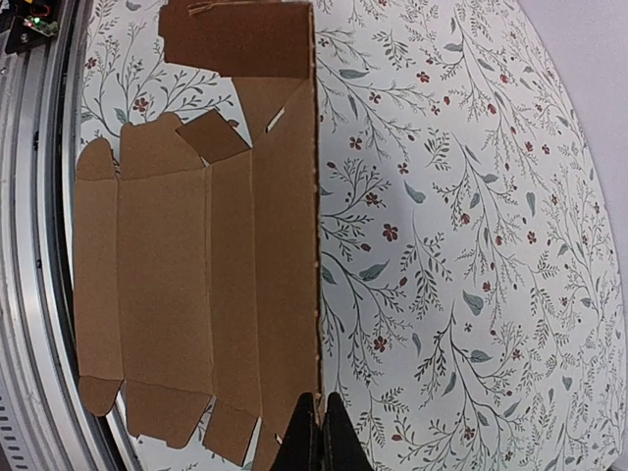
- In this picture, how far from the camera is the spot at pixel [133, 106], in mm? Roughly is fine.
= 277
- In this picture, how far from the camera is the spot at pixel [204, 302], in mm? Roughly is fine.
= 239
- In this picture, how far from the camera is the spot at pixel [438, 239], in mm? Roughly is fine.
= 323
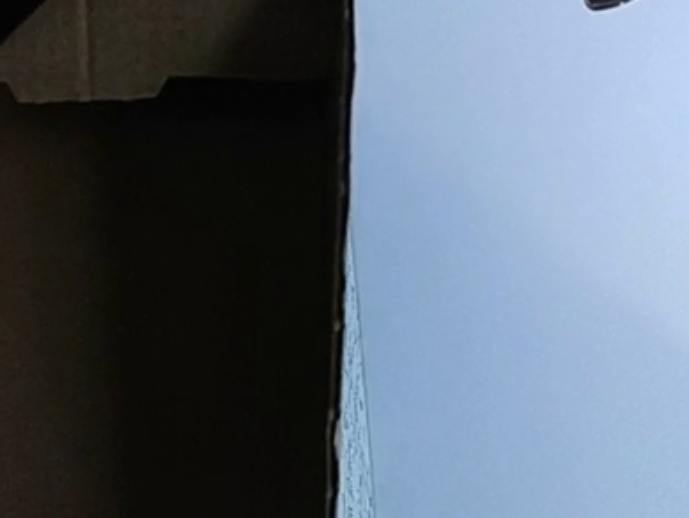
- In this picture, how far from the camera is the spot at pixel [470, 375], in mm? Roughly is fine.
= 730
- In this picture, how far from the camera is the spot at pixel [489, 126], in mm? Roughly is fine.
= 665
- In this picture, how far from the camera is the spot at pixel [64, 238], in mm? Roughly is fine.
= 154
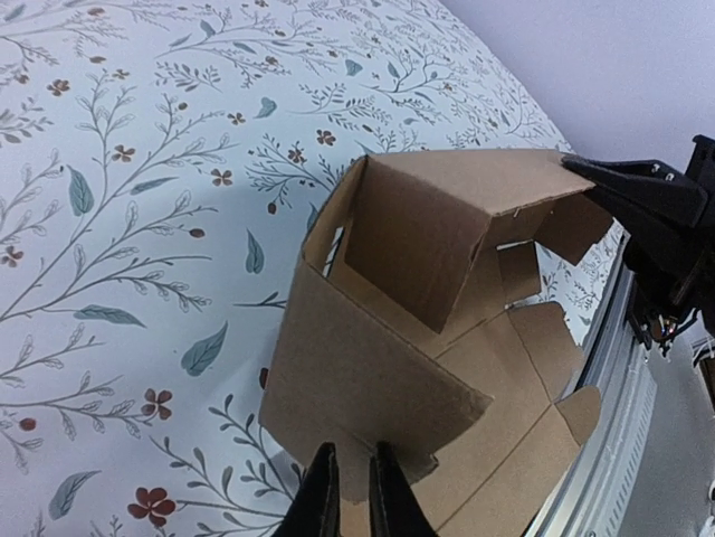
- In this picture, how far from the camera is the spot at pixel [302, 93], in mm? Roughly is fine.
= 287
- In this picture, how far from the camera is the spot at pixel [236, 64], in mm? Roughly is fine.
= 267
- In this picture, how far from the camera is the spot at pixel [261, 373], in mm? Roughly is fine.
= 177
